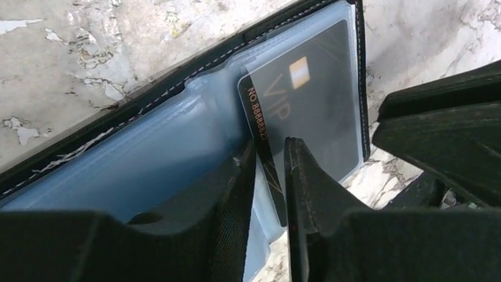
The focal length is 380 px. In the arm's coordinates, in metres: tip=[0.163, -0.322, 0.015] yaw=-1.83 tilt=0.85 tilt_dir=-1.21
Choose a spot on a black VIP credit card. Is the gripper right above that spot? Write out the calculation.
Black VIP credit card: pixel (298, 97)
Going straight down, the gripper lands at: (269, 145)
Error right in the image ~ 0.015 m
Error up in the image ~ 0.016 m
Image right, in the arm's axes = (cos(yaw), sin(yaw)) = (cos(-1.83), sin(-1.83)) = (-0.256, -0.967)
Image up, in the arm's axes = (-sin(yaw), cos(yaw)) = (0.967, -0.256)
Move = error right * image right + error up * image up = 0.015 * (-0.256, -0.967) + 0.016 * (0.967, -0.256) = (0.012, -0.019) m
Target = tip + move = (0.163, -0.322) + (0.012, -0.019) = (0.175, -0.341) m
Length of the move = sqrt(0.012**2 + (-0.019)**2) = 0.022 m
Lined up (within 0.02 m)? 0.022 >= 0.02, so no
